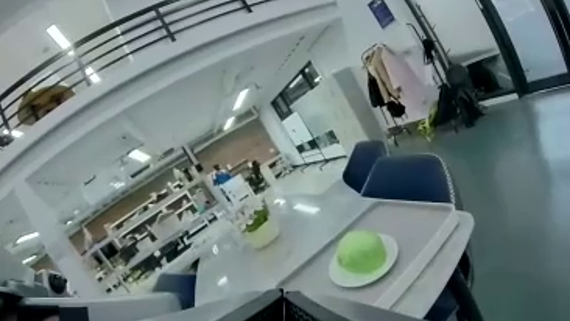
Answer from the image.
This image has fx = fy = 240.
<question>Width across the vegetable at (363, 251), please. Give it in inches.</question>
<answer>3.9 in</answer>
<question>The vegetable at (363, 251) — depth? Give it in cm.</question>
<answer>43.1 cm</answer>
